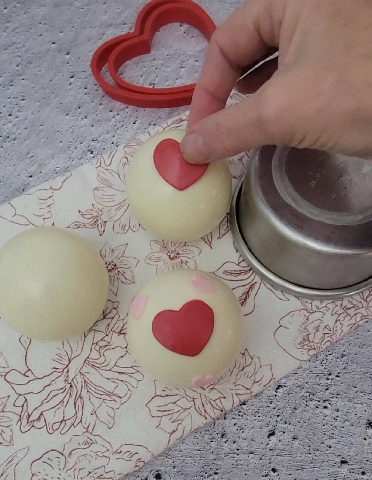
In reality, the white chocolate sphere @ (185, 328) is 6.2 centimetres wide.
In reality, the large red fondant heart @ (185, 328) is 3.2 centimetres wide.
